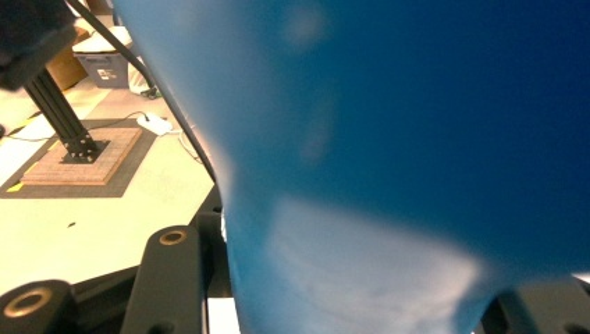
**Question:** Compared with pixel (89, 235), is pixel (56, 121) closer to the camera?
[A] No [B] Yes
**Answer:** A

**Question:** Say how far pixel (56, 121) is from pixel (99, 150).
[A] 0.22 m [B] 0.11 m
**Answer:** A

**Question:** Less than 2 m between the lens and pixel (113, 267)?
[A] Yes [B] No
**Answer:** A

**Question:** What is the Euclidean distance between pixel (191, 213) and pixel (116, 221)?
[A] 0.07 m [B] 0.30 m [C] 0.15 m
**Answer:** B

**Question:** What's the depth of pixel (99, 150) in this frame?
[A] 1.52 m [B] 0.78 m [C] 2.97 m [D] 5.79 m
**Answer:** A

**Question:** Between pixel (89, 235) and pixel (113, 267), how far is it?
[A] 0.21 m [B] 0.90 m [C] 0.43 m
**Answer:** A

